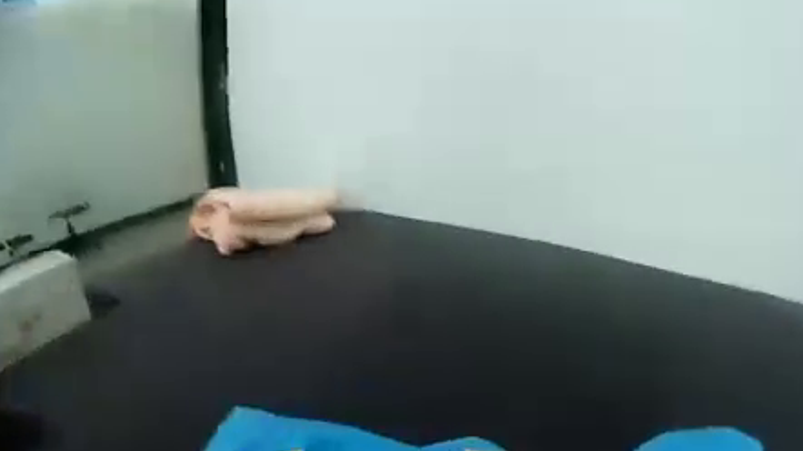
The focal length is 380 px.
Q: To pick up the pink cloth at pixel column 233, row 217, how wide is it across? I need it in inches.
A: 2.5
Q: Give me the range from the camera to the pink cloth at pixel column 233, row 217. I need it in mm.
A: 416
